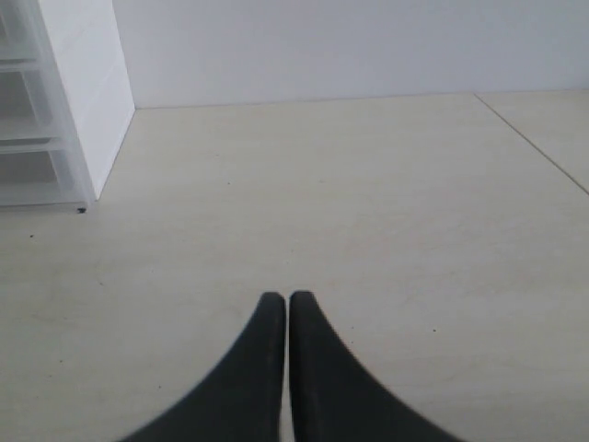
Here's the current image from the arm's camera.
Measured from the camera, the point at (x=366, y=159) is 54.1 centimeters away.
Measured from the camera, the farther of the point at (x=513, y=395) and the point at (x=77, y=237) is the point at (x=77, y=237).
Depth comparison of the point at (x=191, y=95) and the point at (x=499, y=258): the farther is the point at (x=191, y=95).
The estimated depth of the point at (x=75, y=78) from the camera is 42.6 centimeters.
